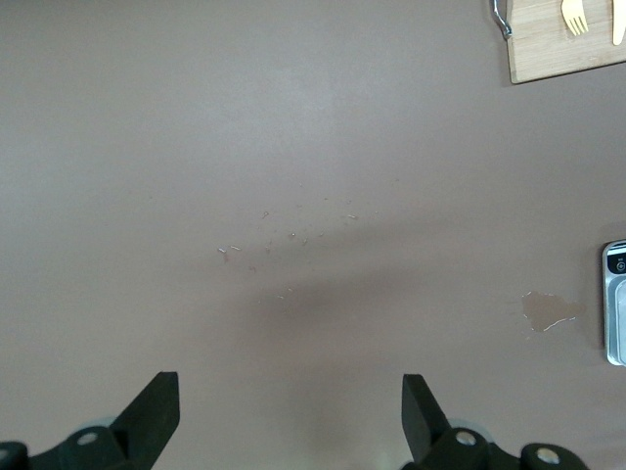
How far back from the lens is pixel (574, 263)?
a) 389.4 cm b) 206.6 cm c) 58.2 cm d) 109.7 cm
c
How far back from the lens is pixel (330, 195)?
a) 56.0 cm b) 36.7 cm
a
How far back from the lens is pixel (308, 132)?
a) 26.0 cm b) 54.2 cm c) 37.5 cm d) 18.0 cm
b
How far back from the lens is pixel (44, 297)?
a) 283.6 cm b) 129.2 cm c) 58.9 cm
c
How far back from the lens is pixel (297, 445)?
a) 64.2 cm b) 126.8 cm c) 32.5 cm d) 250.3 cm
a
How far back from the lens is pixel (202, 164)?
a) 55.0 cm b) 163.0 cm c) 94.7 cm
a
